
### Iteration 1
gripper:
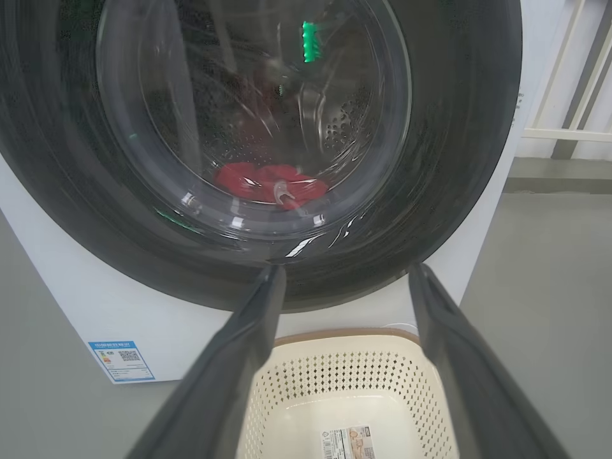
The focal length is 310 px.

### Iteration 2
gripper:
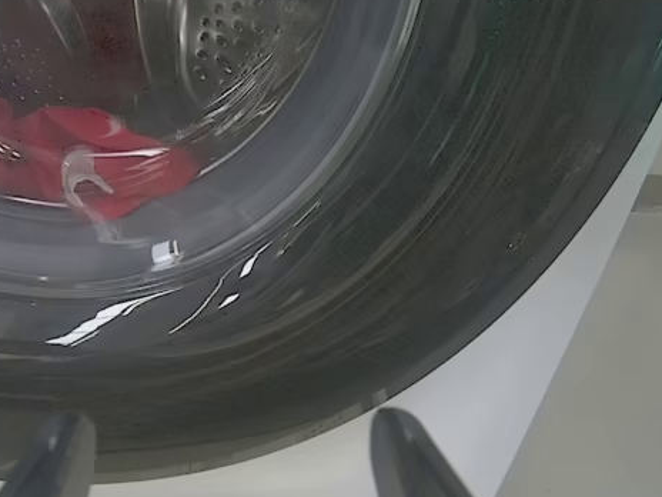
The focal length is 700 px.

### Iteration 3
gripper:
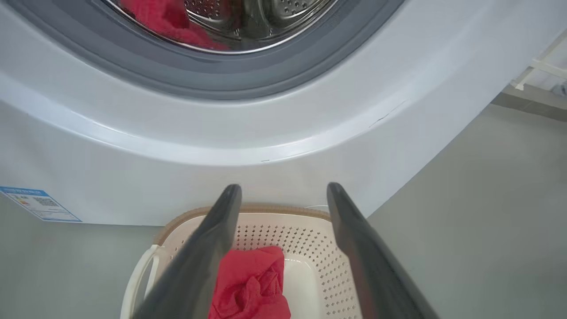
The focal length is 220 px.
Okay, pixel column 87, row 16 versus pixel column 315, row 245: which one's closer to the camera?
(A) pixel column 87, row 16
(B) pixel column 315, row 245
(A) pixel column 87, row 16
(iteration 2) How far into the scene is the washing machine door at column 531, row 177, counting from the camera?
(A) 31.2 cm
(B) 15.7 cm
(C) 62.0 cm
(A) 31.2 cm
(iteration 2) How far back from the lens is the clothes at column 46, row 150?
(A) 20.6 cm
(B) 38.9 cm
(B) 38.9 cm
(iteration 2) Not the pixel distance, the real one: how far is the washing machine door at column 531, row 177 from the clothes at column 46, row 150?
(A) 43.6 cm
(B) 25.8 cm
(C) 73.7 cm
(B) 25.8 cm
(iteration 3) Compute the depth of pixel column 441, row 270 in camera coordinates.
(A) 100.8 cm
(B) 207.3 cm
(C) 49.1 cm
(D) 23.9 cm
(C) 49.1 cm
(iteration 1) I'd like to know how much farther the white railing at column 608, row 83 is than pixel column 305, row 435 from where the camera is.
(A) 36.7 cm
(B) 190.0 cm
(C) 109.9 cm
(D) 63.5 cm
(D) 63.5 cm
